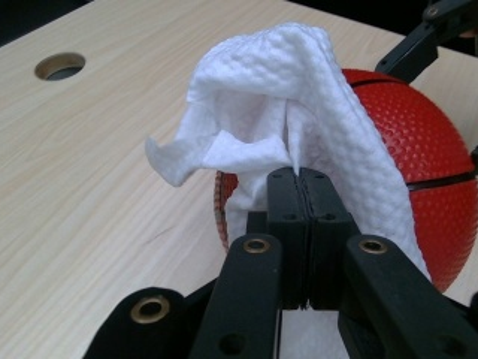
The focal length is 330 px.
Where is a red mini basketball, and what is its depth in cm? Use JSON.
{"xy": [417, 130], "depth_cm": 11.0}
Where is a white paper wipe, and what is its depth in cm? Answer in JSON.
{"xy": [277, 115], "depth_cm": 11.4}
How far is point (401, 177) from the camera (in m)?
0.094
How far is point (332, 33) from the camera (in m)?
0.375
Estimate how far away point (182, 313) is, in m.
0.058
